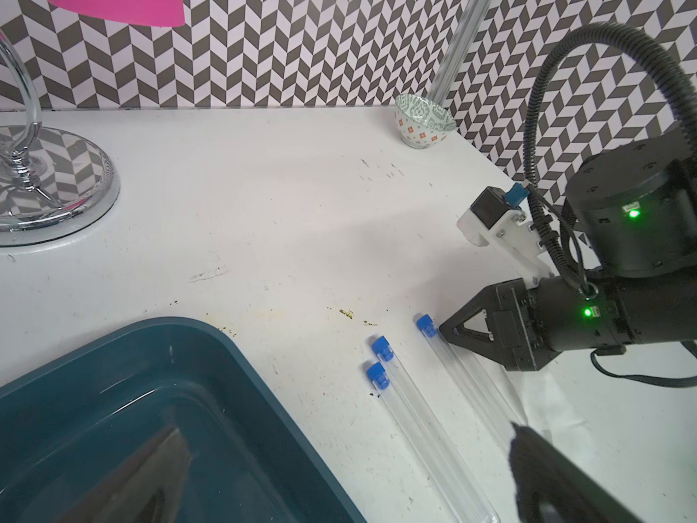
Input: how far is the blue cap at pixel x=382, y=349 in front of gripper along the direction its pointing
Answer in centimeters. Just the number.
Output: 17.3
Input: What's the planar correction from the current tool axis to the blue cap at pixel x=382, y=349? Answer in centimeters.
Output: right 5.3 / down 13.4
